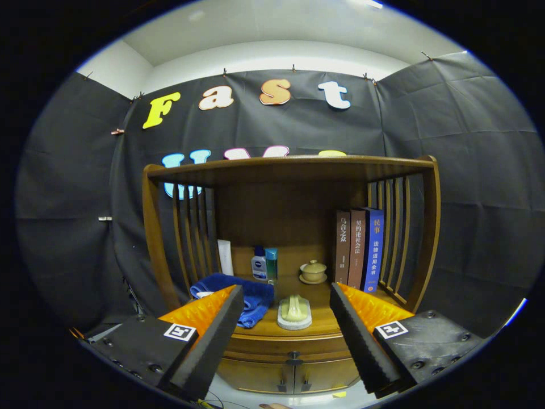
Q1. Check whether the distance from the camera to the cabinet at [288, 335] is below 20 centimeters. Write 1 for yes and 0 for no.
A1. 0

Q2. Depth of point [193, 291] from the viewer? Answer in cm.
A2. 37.5 centimeters from the camera.

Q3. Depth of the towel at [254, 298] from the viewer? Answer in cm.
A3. I'd say 37.5 centimeters.

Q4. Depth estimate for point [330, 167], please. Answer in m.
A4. 0.320 meters, roughly.

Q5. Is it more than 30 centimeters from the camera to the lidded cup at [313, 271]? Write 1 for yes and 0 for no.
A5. 1

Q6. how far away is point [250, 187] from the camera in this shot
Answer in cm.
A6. About 64.4 centimeters.

